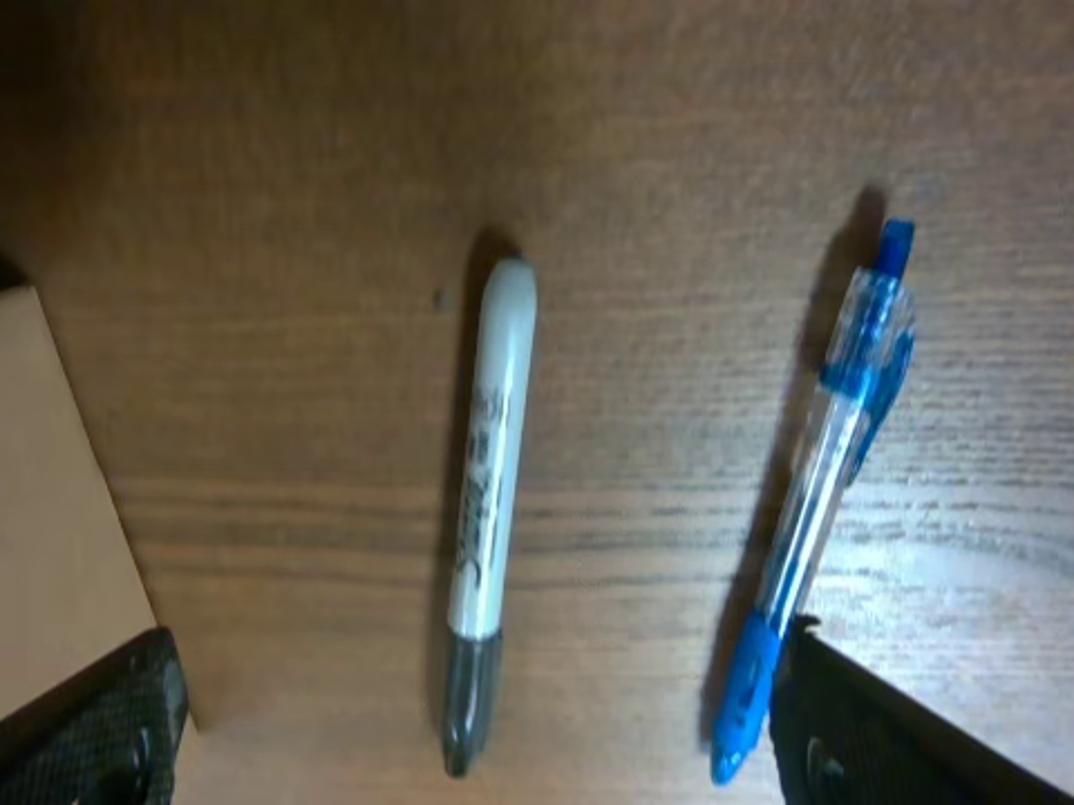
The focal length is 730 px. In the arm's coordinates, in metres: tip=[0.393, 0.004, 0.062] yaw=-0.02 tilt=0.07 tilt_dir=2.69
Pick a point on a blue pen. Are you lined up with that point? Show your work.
Blue pen: at (871, 347)
Going straight down, the gripper lands at: (499, 448)
Offset right in the picture ~ 0.072 m
Offset up in the picture ~ 0.025 m
Picture right, in the arm's axes = (cos(yaw), sin(yaw)) = (cos(-0.02), sin(-0.02)) = (1.000, -0.020)
Picture up, in the arm's axes = (-sin(yaw), cos(yaw)) = (0.020, 1.000)
Move = offset right * picture right + offset up * picture up = 0.072 * (1.000, -0.020) + 0.025 * (0.020, 1.000) = (0.072, 0.024) m
New position = tip + move = (0.393, 0.004) + (0.072, 0.024) = (0.465, 0.028) m
Length of the move = sqrt(0.072**2 + 0.024**2) = 0.076 m
Lined up (within 0.02 m)? 0.076 >= 0.02, so no
